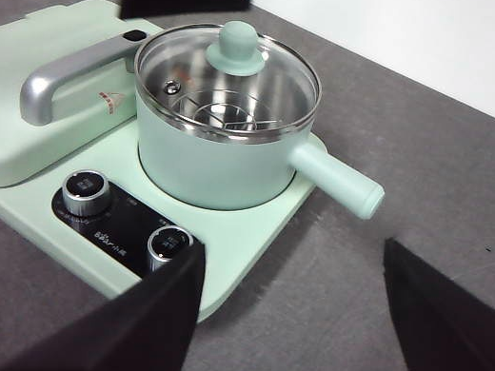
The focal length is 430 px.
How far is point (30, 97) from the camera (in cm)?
33.8
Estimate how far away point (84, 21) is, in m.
0.474
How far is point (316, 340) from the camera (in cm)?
36.4
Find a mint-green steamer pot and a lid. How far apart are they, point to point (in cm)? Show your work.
Mint-green steamer pot: pixel (208, 147), depth ≈ 32.0 cm
Lid: pixel (241, 65), depth ≈ 34.3 cm
Gap in the image plane ≈ 7.0 cm
Depth gap = 34.3 - 32.0 = 2.3 cm
Distance = √(gap in the image plane² + depth gap²) = √(7.0² + 2.3²) = 7.4 cm
